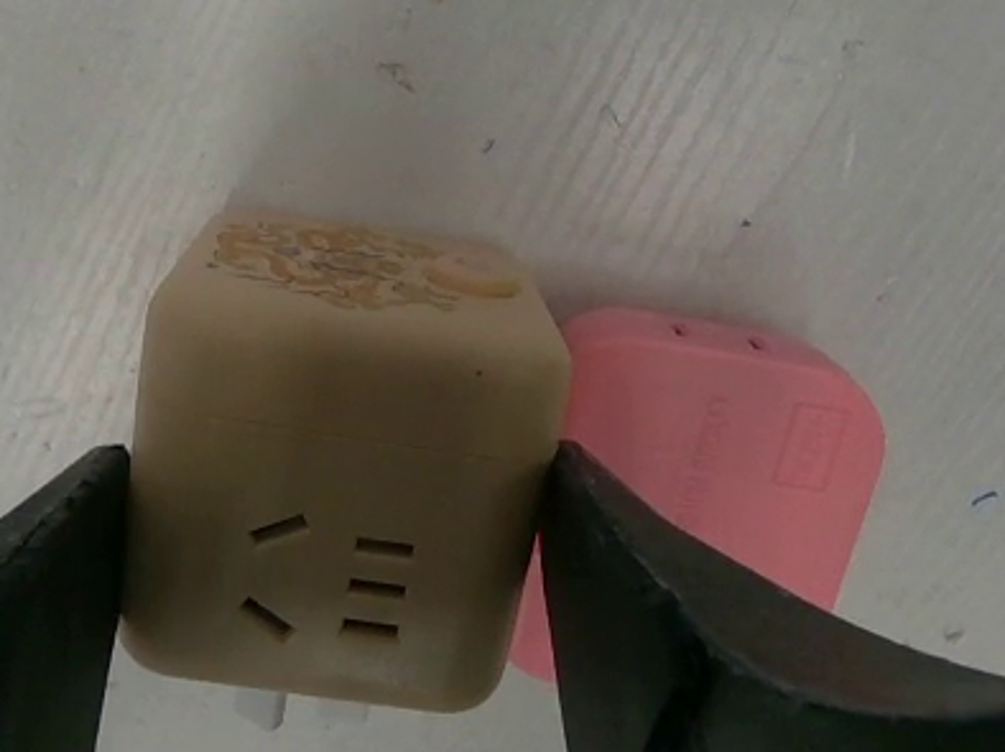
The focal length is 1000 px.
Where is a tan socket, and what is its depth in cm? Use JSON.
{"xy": [355, 388], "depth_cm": 12.5}
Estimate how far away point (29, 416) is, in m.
0.19
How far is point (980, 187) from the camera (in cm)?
17.7
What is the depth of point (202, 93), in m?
0.17
